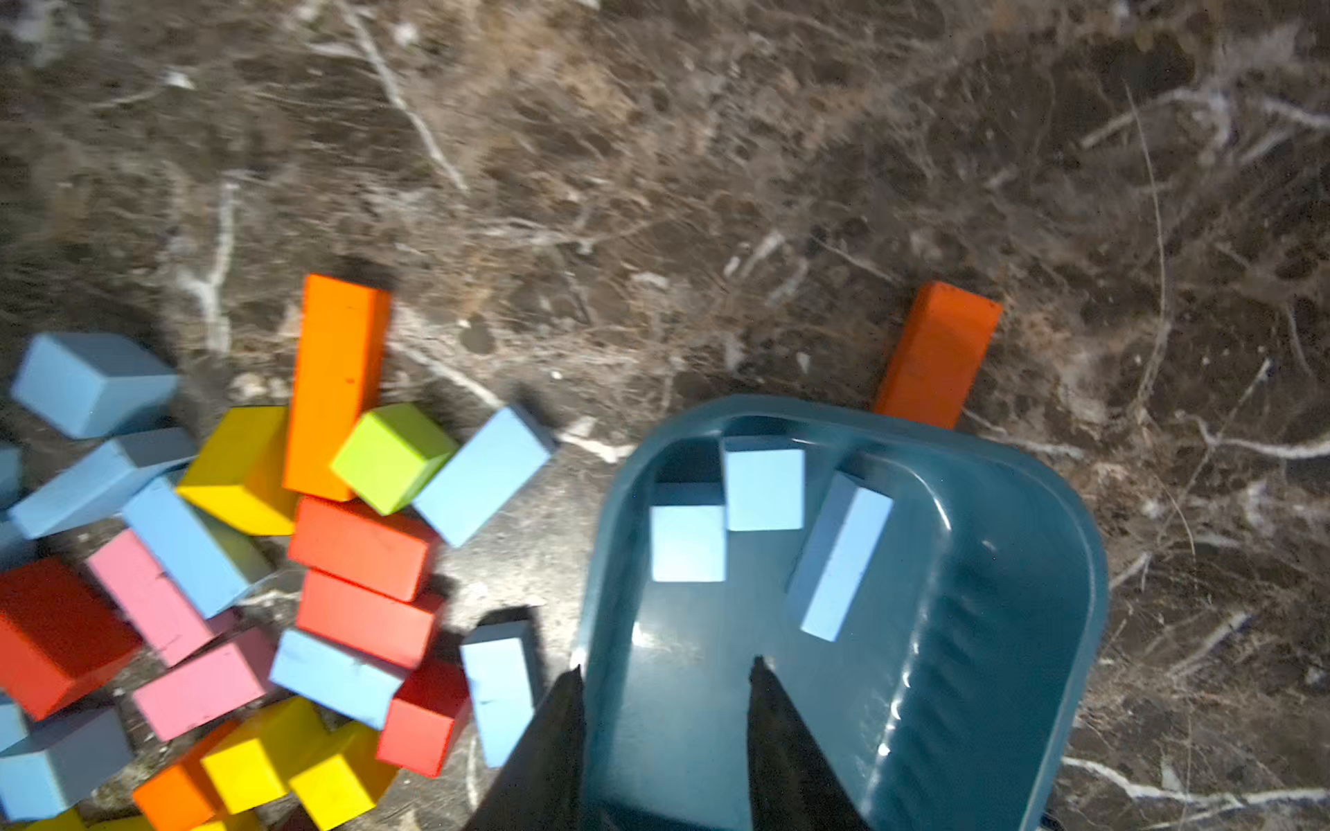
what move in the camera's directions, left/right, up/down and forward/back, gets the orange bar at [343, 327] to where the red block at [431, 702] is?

0.031 m right, then 0.155 m down, then 0.013 m forward

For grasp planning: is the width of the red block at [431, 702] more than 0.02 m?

yes

